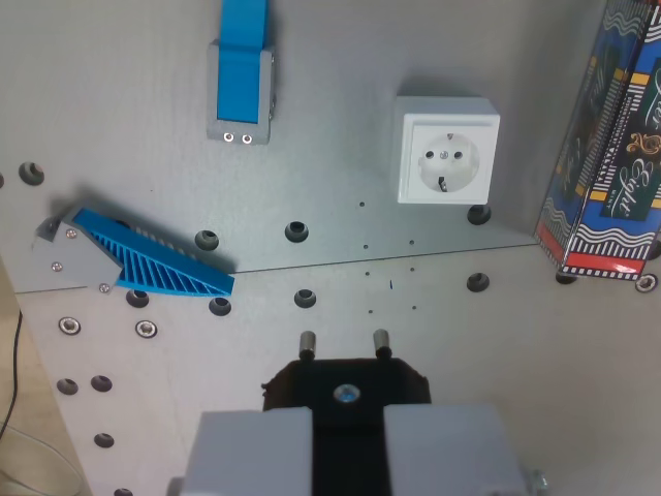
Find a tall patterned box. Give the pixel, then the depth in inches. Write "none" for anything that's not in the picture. (611, 155), 15.5 inches
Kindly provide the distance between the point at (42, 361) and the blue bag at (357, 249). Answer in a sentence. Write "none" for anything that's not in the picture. none
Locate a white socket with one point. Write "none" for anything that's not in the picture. (447, 151)
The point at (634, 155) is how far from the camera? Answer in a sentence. From where the picture was taken, the point at (634, 155) is about 15.4 inches away.
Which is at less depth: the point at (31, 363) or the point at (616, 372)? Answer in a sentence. Looking at the point at (31, 363) and the point at (616, 372), the camera sits closer to the point at (616, 372).
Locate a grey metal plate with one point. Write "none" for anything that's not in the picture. (341, 124)
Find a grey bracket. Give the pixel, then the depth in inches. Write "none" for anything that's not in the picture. (238, 130), 16.0 inches
